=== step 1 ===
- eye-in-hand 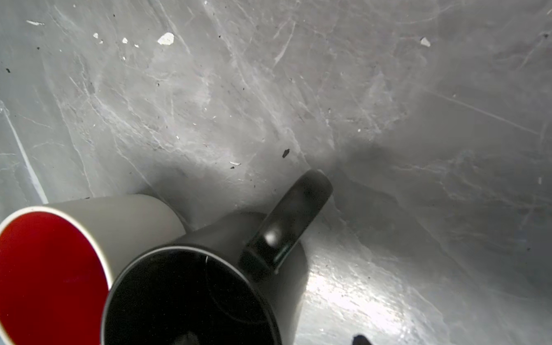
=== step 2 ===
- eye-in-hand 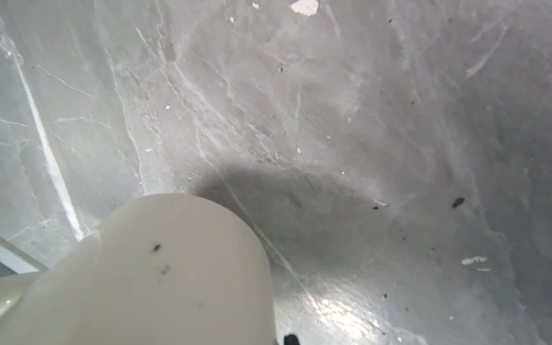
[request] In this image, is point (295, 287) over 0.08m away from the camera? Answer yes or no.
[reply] yes
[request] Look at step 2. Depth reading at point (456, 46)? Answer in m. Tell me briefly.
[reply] Somewhere near 0.141m.
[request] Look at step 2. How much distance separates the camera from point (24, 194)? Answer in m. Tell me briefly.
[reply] Approximately 0.162m.
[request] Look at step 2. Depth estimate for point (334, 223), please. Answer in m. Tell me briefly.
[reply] It's 0.147m away.
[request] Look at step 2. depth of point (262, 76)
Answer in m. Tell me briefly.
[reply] I'd say 0.149m.
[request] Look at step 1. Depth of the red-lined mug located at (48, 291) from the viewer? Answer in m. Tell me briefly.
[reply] It's 0.169m away.
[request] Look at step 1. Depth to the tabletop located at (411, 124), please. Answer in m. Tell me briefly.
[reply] It's about 0.177m away.
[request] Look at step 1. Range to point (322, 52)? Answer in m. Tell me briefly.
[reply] About 0.188m.
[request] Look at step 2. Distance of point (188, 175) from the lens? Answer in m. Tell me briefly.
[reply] Roughly 0.153m.
